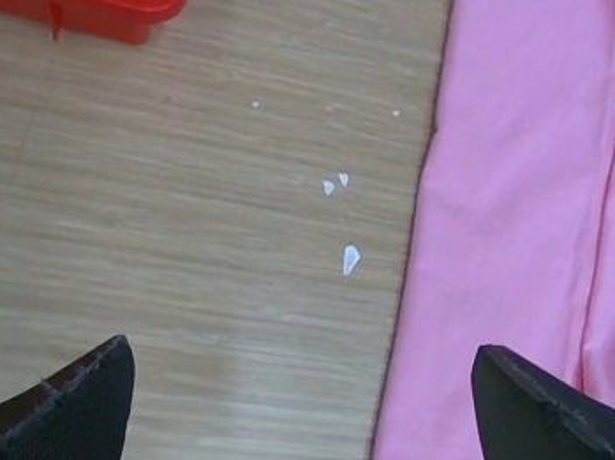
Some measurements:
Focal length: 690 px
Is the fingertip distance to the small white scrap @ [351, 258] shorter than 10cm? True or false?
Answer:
false
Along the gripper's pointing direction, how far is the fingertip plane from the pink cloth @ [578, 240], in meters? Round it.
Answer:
0.20m
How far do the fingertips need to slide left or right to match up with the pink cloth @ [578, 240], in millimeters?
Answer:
159mm right
